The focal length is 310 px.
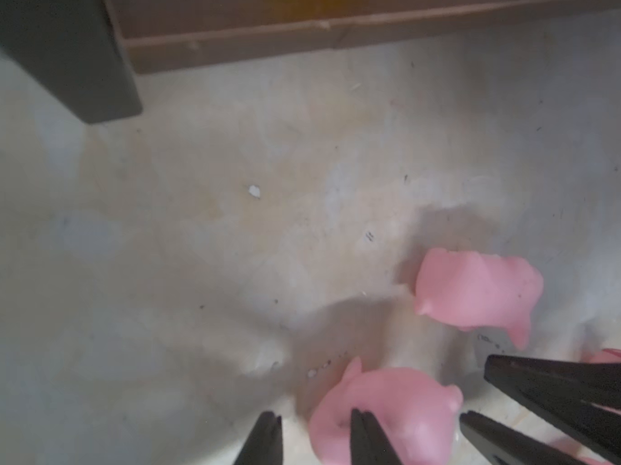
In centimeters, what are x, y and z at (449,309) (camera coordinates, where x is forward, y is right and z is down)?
(10.4, 4.7, 2.5)

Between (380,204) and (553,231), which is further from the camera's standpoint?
(553,231)

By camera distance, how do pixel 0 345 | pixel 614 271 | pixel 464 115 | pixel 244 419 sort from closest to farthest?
pixel 0 345
pixel 244 419
pixel 464 115
pixel 614 271

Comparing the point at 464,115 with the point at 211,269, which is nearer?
the point at 211,269

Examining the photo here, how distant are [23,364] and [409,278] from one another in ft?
0.41

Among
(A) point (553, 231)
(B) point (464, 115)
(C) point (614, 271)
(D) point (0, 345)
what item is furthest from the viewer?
(C) point (614, 271)

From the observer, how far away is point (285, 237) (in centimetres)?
10.1

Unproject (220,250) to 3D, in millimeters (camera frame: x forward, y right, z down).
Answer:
(93, -28, 6)

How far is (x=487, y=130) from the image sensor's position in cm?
13.2

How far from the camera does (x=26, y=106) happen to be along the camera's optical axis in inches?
2.90

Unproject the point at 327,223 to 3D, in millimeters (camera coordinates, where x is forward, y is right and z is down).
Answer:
(107, 6, -3)

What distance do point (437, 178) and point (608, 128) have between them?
11.7 centimetres

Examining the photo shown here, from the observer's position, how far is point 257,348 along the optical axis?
0.328ft

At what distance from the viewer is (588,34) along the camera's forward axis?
15.2 cm

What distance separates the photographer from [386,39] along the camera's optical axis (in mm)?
110

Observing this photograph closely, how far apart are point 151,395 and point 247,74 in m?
0.09

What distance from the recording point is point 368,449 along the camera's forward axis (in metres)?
0.07

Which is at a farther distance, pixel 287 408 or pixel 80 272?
pixel 287 408

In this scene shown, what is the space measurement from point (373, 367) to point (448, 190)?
0.07 meters

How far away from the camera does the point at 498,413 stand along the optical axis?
0.15 meters

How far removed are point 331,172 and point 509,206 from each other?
0.294ft

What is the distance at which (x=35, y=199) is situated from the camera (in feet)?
0.25

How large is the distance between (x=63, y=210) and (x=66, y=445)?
0.198 feet
